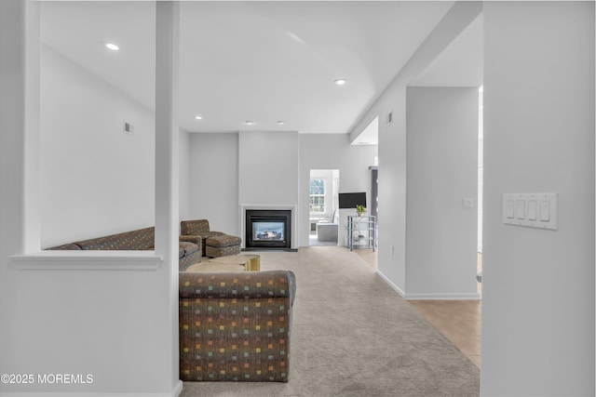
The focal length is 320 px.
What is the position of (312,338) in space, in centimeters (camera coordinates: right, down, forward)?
(12, 115, 263)

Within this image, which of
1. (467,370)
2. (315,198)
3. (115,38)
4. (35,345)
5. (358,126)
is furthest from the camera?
(315,198)

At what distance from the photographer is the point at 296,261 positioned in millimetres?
5875

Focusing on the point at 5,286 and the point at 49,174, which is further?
the point at 49,174

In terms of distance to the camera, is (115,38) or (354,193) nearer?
(115,38)

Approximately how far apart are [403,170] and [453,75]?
1.09 meters

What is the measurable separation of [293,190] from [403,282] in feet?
12.8

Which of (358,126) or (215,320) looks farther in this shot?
(358,126)

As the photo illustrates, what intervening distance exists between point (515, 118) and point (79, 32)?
11.2 feet

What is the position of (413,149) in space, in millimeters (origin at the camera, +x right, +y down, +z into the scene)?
(1304, -555, 3621)

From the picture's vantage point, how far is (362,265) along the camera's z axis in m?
5.52

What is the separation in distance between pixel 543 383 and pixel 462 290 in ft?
9.37

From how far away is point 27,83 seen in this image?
1.83 m

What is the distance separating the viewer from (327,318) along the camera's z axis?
309 cm

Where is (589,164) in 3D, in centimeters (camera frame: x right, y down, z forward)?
(81, -10, 89)

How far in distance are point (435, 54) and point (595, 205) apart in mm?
2376

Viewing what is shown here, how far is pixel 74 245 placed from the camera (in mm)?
3102

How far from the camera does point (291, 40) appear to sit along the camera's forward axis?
2979mm

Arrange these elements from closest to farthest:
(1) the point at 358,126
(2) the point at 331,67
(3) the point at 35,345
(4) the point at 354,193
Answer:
(3) the point at 35,345
(2) the point at 331,67
(1) the point at 358,126
(4) the point at 354,193

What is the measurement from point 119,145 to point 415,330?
4.28 metres

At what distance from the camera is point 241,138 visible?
7199 millimetres

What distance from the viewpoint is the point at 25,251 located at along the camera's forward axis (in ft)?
5.98

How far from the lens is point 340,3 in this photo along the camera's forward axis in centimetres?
243
